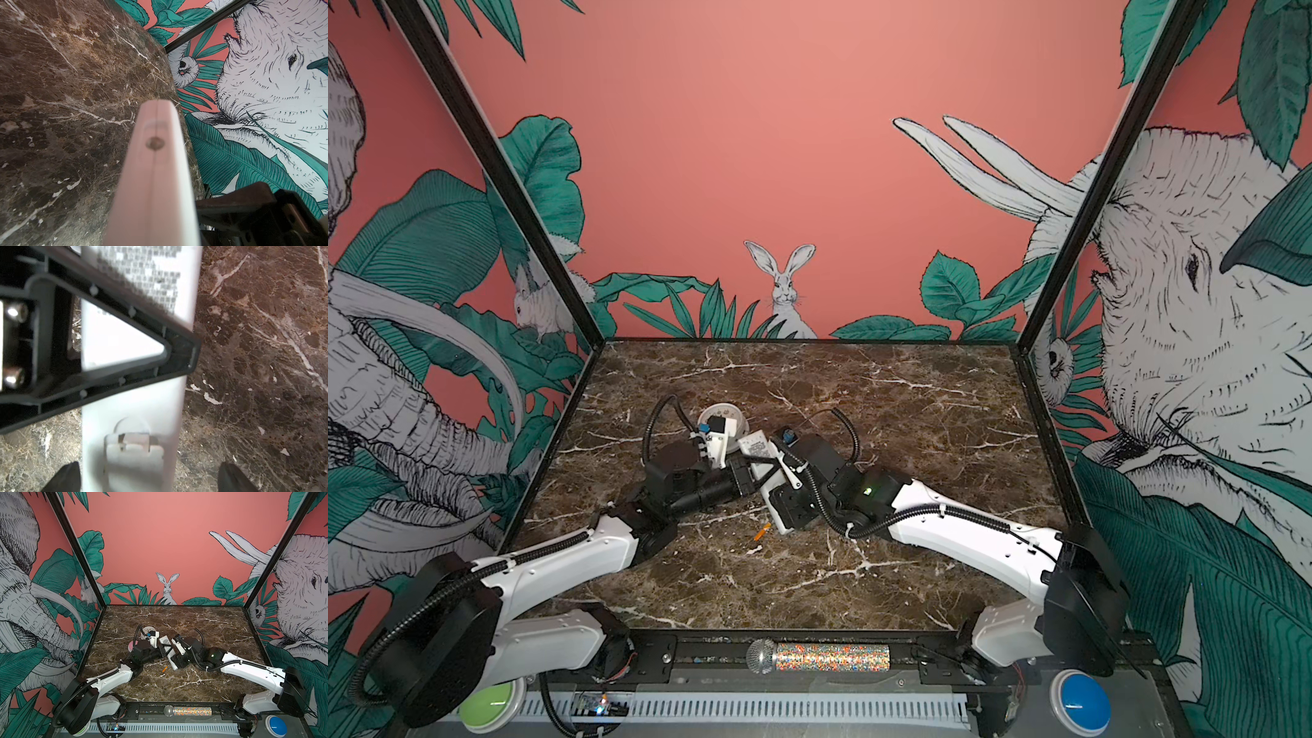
Q: fingertip offset to the remote control @ (142,409) in gripper frame in mm? -> Should be 1 millimetre left, 20 millimetres up and 17 millimetres forward.
